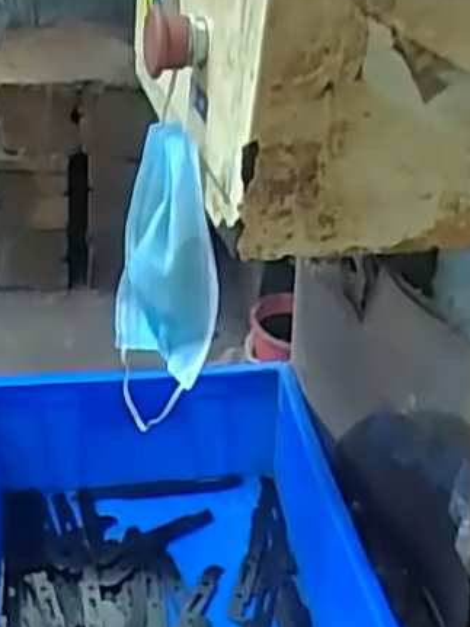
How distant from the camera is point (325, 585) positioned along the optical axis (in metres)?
0.679

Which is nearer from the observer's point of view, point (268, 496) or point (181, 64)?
point (181, 64)

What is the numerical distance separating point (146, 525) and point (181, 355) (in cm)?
30.7

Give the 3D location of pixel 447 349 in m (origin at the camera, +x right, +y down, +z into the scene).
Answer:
(0.140, 0.025, 0.617)

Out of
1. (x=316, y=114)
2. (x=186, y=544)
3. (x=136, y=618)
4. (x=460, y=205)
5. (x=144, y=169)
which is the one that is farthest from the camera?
(x=186, y=544)

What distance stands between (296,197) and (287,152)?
1.02 inches

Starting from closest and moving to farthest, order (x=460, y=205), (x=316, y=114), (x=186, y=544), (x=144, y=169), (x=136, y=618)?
(x=316, y=114)
(x=460, y=205)
(x=144, y=169)
(x=136, y=618)
(x=186, y=544)

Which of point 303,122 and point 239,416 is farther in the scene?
point 239,416

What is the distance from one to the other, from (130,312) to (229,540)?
0.303 m

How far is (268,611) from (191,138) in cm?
43.1

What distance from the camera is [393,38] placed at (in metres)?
0.459

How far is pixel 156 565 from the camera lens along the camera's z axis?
82.2 cm

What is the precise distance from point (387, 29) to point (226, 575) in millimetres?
521

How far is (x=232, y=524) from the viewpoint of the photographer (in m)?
0.869

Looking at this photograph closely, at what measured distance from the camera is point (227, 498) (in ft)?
2.929

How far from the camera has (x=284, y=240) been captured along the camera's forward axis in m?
0.508

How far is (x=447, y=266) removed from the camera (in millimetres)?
700

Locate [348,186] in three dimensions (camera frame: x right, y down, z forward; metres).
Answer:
(0.060, -0.067, 0.499)

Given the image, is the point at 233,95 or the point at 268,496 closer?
the point at 233,95

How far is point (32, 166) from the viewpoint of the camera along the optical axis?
2.133 m

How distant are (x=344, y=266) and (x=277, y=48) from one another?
0.262 m

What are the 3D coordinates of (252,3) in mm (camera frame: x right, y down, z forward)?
(8, -148, 454)

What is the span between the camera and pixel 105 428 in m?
0.875
